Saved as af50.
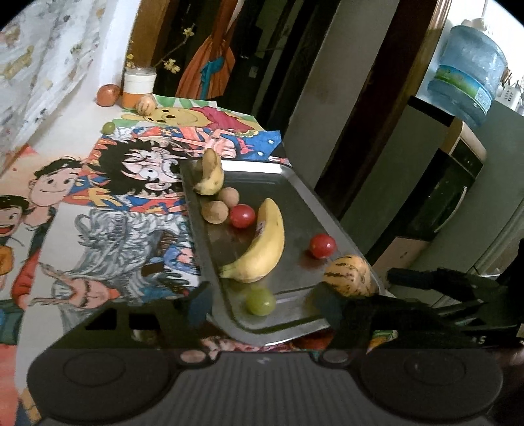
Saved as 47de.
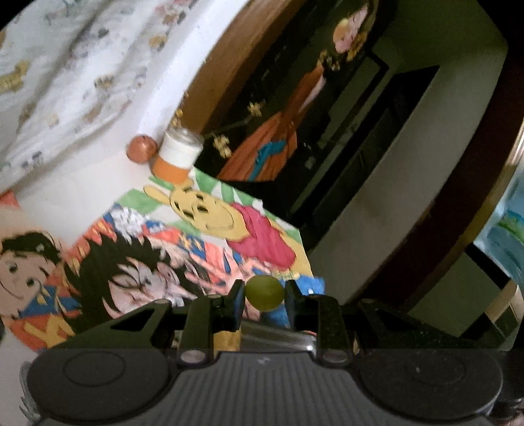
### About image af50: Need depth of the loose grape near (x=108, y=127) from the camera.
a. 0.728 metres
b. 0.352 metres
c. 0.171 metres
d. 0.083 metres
b

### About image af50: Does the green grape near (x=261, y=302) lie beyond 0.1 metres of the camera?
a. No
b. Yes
b

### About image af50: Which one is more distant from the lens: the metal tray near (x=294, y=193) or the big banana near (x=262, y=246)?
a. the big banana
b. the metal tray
b

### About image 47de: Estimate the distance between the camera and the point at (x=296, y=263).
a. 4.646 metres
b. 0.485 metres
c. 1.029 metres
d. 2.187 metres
b

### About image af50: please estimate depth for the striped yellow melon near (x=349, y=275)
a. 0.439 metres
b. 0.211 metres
b

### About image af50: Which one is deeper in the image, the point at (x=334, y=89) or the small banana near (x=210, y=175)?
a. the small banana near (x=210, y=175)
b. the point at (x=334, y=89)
b

